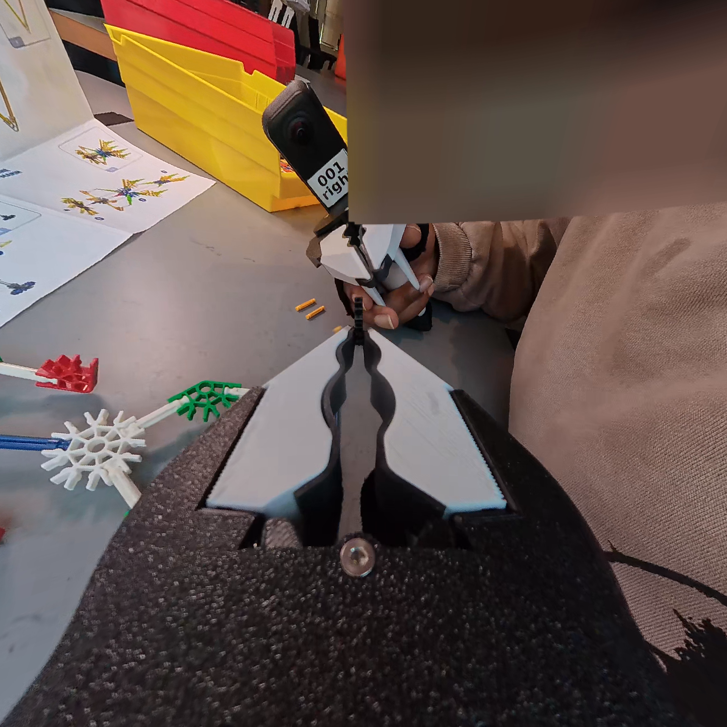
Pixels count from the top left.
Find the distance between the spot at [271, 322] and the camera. 0.26 m.
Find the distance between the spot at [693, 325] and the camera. 0.16 m.
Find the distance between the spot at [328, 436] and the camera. 0.08 m.
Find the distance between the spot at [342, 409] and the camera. 0.22 m.
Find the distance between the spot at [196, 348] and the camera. 0.22 m.
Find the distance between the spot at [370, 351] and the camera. 0.12 m.
